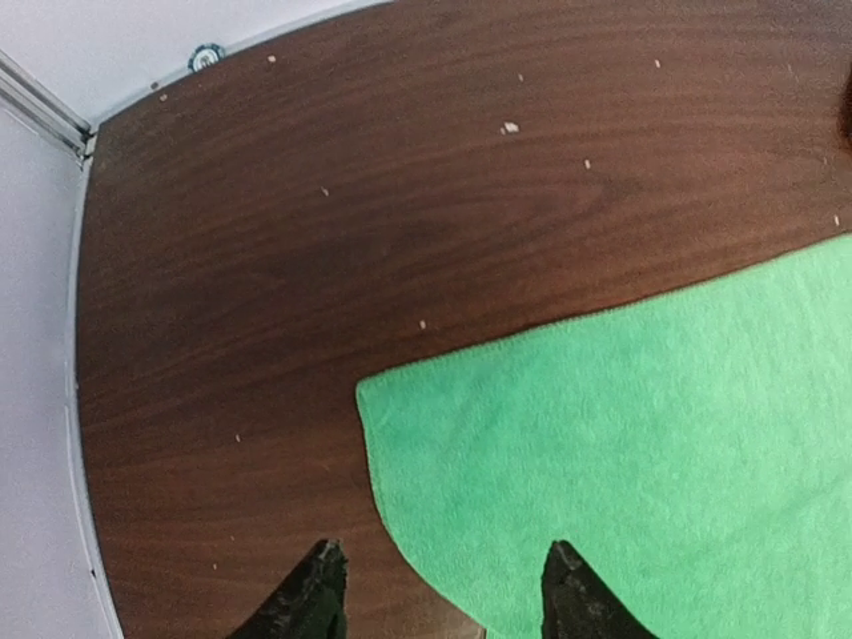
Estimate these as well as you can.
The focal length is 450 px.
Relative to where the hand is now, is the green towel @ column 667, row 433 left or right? Pretty sure it's right.
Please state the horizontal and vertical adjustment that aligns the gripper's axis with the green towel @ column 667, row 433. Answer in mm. Move 124 mm to the right and 54 mm down.
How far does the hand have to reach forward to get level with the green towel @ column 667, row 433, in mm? About 115 mm.
